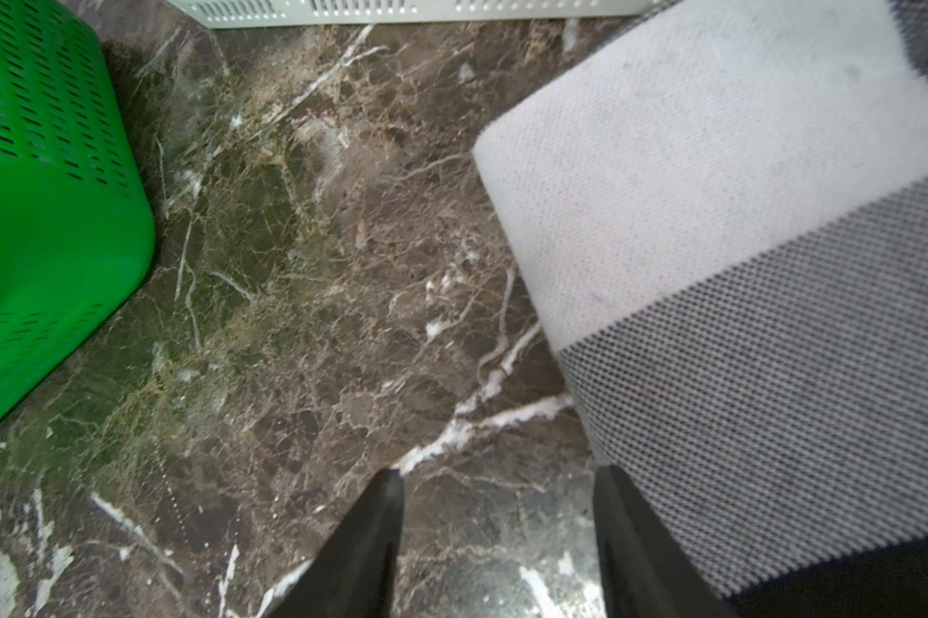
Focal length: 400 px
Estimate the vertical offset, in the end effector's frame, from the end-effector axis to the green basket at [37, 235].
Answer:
up 1.9 centimetres
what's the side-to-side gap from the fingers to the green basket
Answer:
left 20.1 centimetres
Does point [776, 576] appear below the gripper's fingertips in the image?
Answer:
yes
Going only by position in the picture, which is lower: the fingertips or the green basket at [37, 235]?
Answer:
the fingertips
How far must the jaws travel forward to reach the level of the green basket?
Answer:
about 9.9 centimetres
